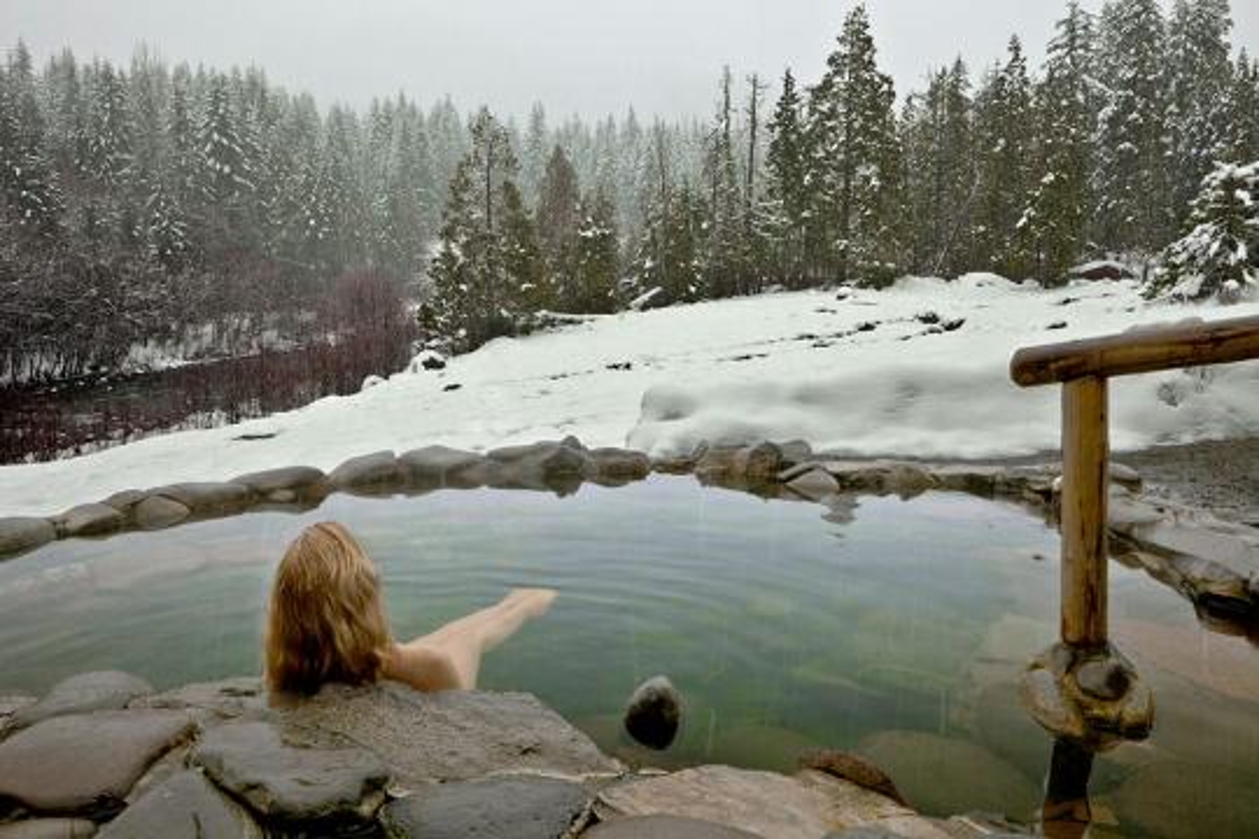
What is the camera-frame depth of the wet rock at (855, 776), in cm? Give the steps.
Edges: (802, 761), (905, 802)
Physical size across the line of sight: about 40.1 cm
Size in pixels = sqrt((905 - 802)^2 + (802 - 761)^2) = 111 px
Focal length: about 820 px
Distance = focal length * physical size / size in pixels = 820 * 40.1 / 111 = 296.2 cm
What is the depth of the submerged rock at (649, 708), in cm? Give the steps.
Edges: (656, 675), (656, 750)
Physical size across the line of sight: about 32.0 cm
Size in pixels = 750 - 675 = 75 px
Distance = focal length * physical size / size in pixels = 820 * 32.0 / 75 = 349.9 cm
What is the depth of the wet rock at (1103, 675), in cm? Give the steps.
Edges: (1074, 678), (1132, 678)
Physical size across the line of sight: about 24.4 cm
Size in pixels = 1132 - 1074 = 58 px
Distance = focal length * physical size / size in pixels = 820 * 24.4 / 58 = 345.0 cm
